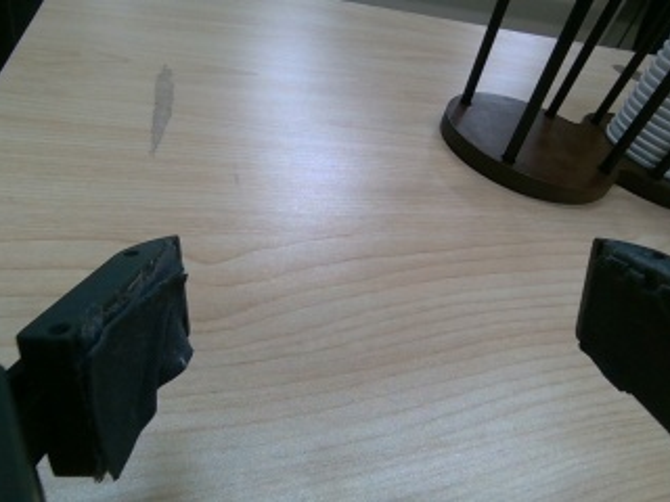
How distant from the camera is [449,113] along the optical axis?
0.272 meters

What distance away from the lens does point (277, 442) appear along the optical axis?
4.69 inches

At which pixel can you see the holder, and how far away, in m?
(530, 157), 0.251 m

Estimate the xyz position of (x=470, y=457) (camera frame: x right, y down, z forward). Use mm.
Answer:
(38, 58, 128)

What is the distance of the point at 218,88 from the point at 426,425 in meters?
0.209

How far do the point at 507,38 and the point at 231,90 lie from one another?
1.175 feet

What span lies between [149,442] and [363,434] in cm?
5.6

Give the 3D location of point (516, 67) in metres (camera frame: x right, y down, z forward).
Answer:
(0.164, -0.166, 0.408)

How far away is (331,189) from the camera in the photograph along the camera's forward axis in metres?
0.208

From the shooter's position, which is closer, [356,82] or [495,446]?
[495,446]

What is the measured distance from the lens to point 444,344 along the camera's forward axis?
156 mm

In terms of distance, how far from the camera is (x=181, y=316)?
3.50 inches

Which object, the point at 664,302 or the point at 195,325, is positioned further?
the point at 195,325

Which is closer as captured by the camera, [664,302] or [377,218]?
[664,302]

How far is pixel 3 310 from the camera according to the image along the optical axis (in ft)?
0.426

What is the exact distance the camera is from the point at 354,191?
21.1cm

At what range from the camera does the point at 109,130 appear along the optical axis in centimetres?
20.4
